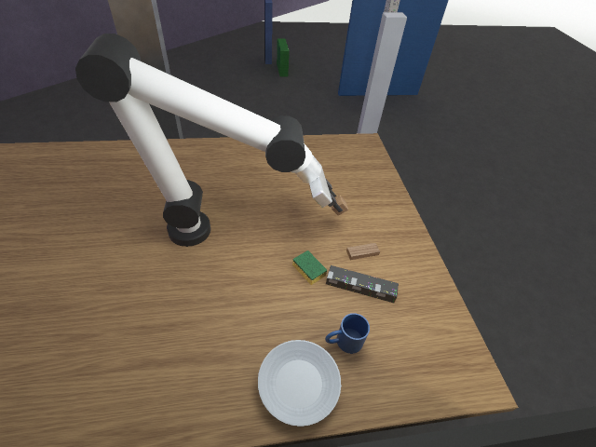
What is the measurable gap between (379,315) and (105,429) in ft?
2.206

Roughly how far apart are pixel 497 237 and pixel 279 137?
6.618 feet

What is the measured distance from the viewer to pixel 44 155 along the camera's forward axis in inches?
51.70

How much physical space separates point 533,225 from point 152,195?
2391 millimetres

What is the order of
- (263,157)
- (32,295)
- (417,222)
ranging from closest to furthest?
(32,295) < (417,222) < (263,157)

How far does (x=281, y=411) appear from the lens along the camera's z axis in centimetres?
77.2

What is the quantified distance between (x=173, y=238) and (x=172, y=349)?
32.8 cm

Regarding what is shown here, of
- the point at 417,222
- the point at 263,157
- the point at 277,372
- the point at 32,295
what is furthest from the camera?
the point at 263,157

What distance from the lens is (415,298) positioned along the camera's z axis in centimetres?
100.2

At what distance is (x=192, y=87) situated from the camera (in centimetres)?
77.6

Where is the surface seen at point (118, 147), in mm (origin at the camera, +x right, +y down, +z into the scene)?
(-680, -288, 1371)

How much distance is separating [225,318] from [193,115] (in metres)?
0.501

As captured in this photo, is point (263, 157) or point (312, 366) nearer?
point (312, 366)

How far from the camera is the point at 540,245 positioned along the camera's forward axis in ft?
7.546

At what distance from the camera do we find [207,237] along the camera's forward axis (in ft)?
3.584

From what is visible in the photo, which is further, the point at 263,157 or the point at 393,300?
the point at 263,157

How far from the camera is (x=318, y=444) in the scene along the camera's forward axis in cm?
146.8

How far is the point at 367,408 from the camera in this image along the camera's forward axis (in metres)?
0.800

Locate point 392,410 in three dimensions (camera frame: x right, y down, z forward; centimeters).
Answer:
(20.9, 41.4, 80.1)

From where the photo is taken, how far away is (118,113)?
0.775m

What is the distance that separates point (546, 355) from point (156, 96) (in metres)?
2.065

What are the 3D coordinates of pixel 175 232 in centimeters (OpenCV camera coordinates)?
(-36.0, 2.6, 106.1)
